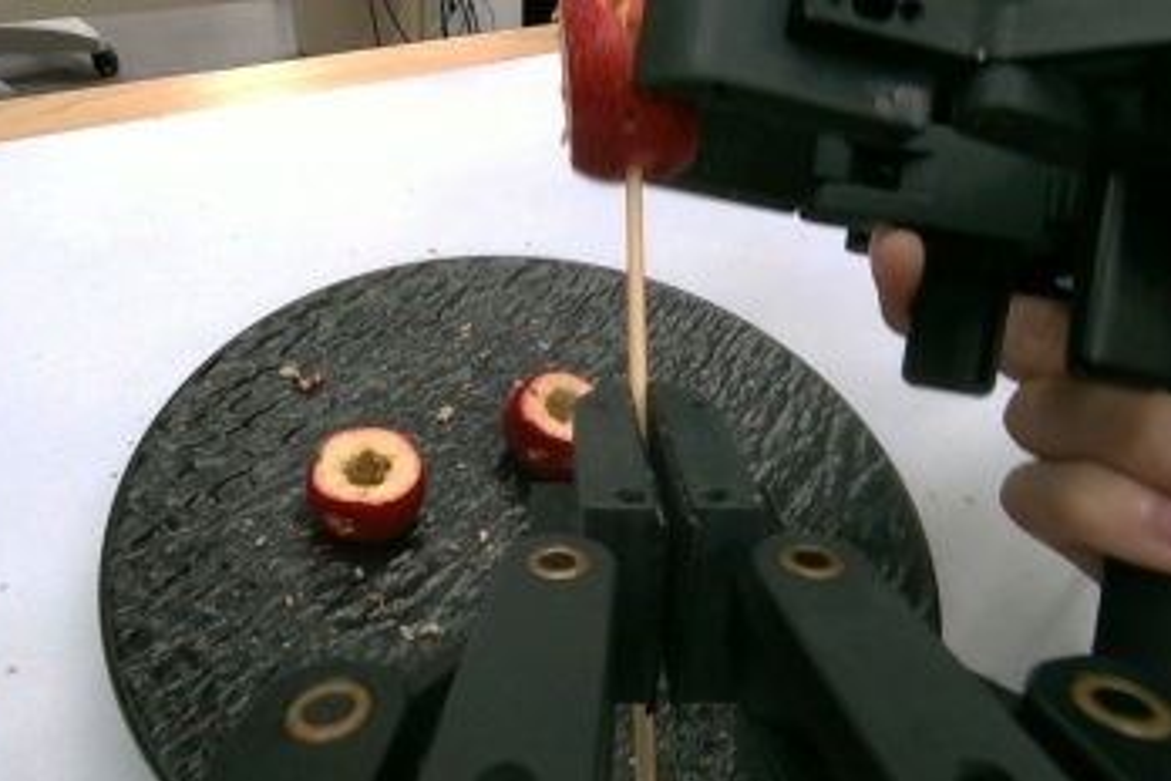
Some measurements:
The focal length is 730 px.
Ignore everything else; how wide is the fruit at (x=365, y=486) (meters)? Tell me briefly.
=> About 0.028 meters.
how far between the plate at (x=237, y=597) and the fruit at (x=365, y=486)
(in meters) Answer in a sentence.
=> I get 0.038 meters.
I want to know how far the fruit at (x=365, y=486) is from the camera. (in meters) Tell me briefly.
=> Close to 0.184 meters.
